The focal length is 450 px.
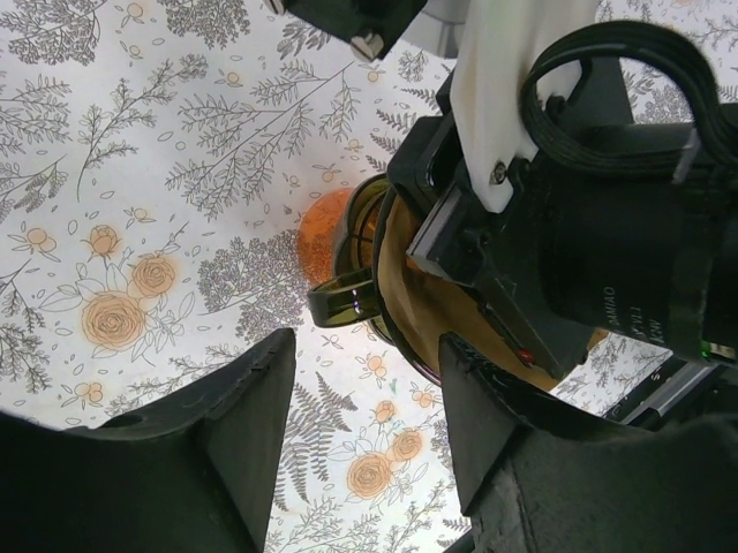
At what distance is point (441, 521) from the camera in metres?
0.413

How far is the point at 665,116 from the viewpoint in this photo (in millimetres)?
458

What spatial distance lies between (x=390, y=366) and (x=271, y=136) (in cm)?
20.7

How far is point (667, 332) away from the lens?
10.1 cm

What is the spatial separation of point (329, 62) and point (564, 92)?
272 mm

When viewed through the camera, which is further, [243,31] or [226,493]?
[243,31]

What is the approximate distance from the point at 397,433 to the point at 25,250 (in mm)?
307

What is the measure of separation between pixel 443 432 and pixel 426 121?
0.339 m

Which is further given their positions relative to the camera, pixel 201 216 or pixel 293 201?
pixel 293 201

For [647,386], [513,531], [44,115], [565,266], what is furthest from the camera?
[647,386]

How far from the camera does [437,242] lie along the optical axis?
103mm

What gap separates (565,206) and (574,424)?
0.060 meters

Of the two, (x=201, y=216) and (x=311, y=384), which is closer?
(x=201, y=216)

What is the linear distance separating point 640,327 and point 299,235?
27.2 centimetres

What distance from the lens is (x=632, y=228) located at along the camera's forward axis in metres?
0.099

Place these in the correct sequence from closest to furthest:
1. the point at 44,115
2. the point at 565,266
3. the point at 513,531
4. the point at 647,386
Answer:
the point at 513,531, the point at 565,266, the point at 44,115, the point at 647,386

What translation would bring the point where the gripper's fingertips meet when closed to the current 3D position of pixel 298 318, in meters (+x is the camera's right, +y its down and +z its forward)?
(-0.055, 0.010, 0.203)

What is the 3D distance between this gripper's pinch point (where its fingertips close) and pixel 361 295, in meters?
0.018

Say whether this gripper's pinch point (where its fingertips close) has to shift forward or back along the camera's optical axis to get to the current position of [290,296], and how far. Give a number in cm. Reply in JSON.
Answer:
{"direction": "forward", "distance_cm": 19.9}

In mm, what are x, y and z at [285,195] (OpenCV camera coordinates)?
(-65, -65, 341)

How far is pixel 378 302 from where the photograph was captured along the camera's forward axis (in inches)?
5.80

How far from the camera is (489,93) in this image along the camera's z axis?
3.46 inches

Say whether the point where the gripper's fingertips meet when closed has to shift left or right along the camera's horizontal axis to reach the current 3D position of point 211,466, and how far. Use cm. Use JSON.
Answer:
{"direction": "left", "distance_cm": 2.4}

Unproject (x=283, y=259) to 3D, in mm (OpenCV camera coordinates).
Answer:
(-67, -16, 344)

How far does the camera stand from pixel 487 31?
7.8cm

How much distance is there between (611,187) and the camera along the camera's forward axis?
4.08 inches

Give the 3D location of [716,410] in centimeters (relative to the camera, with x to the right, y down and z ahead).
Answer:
(38.0, 14.3, 48.8)
